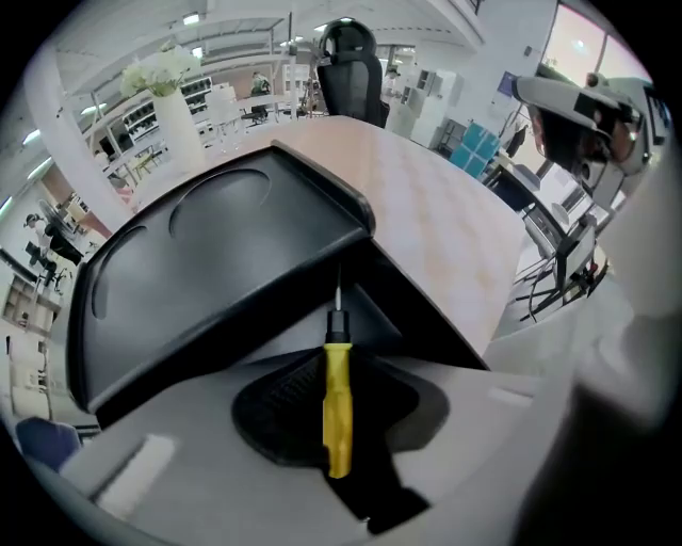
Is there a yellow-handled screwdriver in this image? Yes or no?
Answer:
yes
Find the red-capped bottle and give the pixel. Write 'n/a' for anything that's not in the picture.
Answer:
n/a
